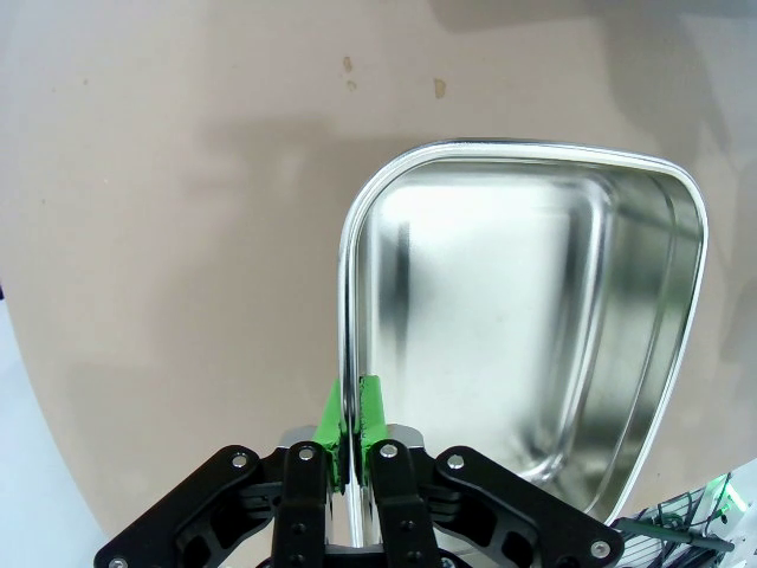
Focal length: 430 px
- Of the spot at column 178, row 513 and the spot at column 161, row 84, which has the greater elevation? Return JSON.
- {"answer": "spot at column 178, row 513"}
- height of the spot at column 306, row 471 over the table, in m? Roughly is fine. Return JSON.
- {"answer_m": 0.19}
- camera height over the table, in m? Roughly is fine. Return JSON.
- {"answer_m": 0.27}
